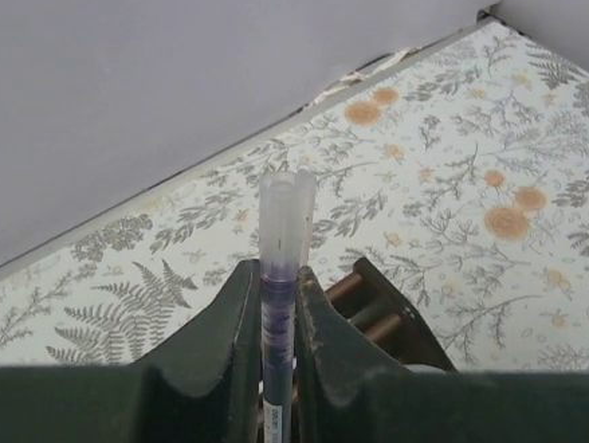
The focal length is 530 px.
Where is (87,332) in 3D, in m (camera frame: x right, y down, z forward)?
(-0.179, 0.096, 0.450)

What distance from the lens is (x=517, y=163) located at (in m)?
0.541

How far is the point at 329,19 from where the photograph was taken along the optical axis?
58.6cm

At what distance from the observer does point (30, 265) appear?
0.509 m

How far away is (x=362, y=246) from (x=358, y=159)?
11.1 cm

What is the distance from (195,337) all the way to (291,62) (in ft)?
1.778

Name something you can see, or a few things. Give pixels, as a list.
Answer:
- thin purple pen (281, 356)

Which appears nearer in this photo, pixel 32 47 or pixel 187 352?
pixel 187 352

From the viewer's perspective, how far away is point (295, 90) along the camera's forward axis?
24.58 inches

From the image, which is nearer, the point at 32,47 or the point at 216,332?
the point at 216,332

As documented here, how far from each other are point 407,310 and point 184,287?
0.785 feet

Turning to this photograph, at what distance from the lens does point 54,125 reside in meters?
0.469

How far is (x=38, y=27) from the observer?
41.0 cm

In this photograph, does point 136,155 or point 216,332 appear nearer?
point 216,332

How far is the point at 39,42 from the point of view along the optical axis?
0.417 m

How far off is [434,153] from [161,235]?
0.292 meters

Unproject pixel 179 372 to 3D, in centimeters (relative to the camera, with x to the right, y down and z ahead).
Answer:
(-1.6, 2.1, 7.4)

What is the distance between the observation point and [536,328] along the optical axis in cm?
43.2
